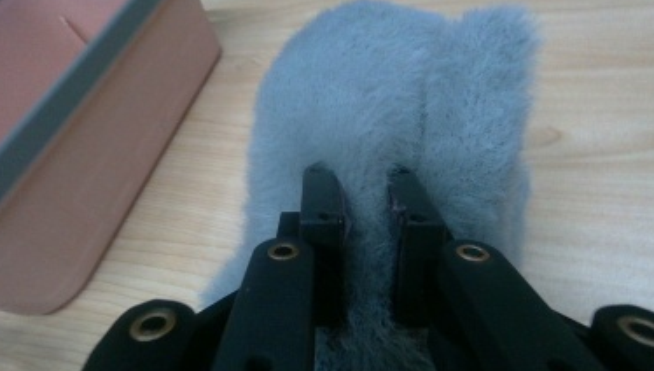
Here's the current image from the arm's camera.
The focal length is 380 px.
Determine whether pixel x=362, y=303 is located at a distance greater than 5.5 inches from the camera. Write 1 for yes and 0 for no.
0
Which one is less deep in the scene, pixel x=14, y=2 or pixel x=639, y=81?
pixel x=639, y=81
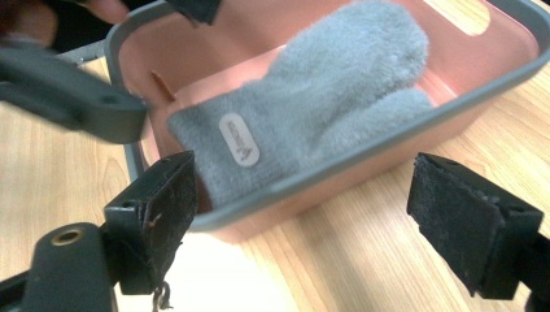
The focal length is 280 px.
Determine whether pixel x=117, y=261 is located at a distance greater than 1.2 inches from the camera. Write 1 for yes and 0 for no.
1
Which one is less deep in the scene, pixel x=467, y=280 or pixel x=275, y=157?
pixel x=467, y=280
